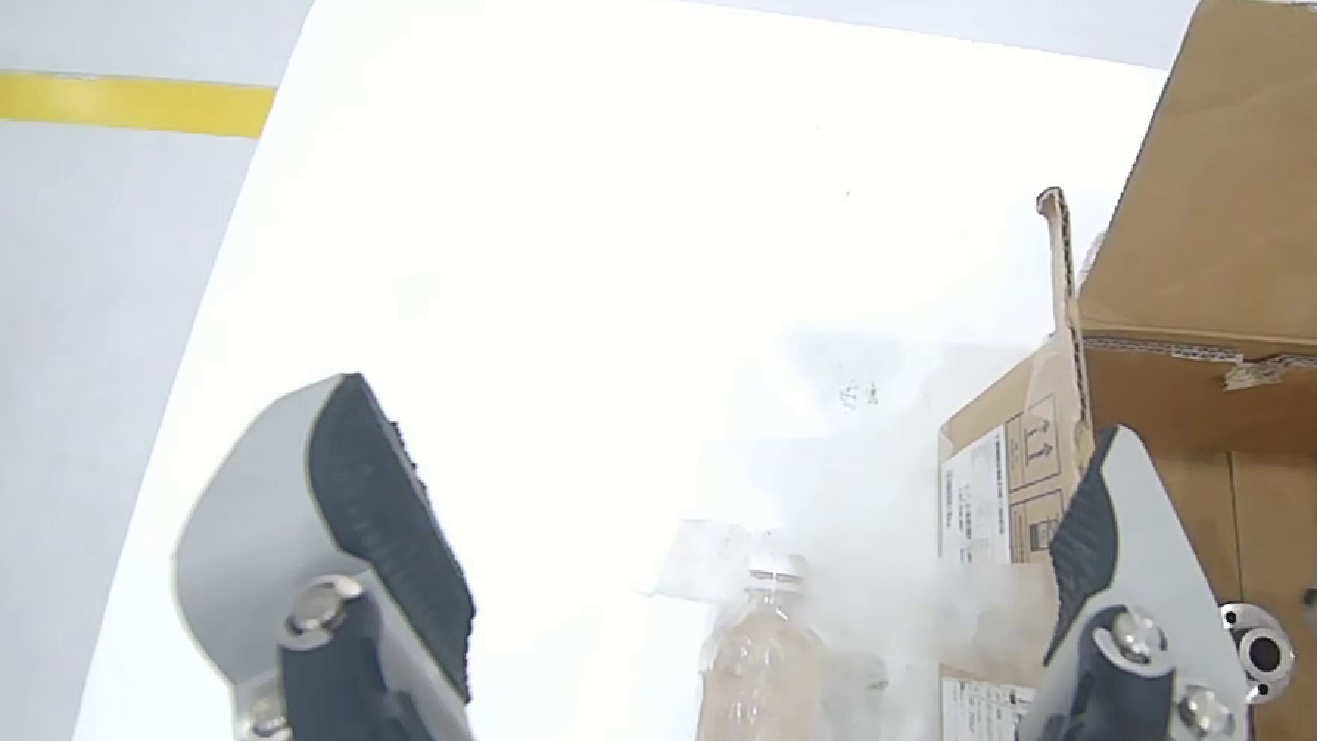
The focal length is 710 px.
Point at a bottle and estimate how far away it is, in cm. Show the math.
Position in the image: (765, 665)
Endpoints: (702, 698), (820, 713)
Span in the image = sqrt((820 - 702)**2 + (713 - 698)**2) = 119 px
True span ~ 6.2 cm
Distance from the camera = focal length * true span / span in the image = 710 * 6.2 / 119 = 37.0 cm
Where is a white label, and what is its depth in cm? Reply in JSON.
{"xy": [981, 713], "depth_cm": 34.4}
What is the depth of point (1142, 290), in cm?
26.7
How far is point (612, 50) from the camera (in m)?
0.488
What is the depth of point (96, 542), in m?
0.964
